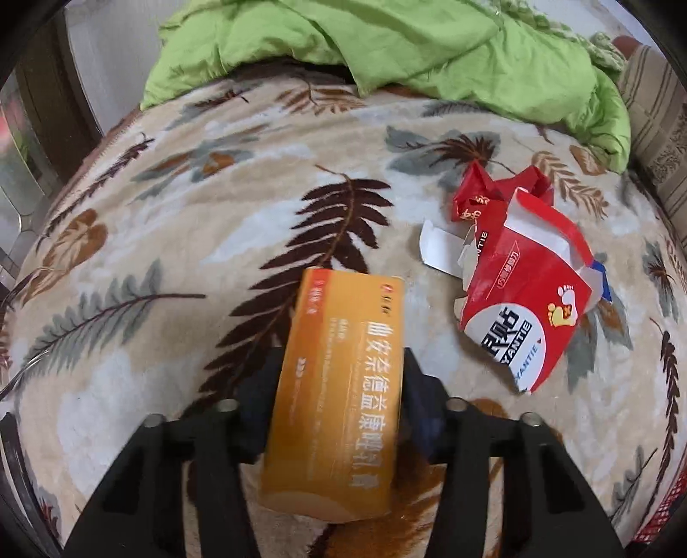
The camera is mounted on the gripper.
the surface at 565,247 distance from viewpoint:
9.9 cm
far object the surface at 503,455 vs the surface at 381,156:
the surface at 381,156
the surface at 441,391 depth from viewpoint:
8.7 cm
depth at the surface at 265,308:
13.4 cm
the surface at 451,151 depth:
22.1 cm
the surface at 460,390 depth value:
11.4 cm
